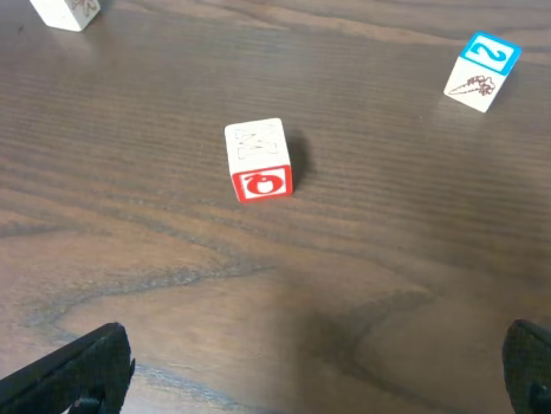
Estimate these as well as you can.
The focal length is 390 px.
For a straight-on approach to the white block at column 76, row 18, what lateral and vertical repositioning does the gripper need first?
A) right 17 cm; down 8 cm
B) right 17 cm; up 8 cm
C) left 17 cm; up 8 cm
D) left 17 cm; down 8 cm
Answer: C
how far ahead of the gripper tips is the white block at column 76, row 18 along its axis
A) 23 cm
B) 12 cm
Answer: A
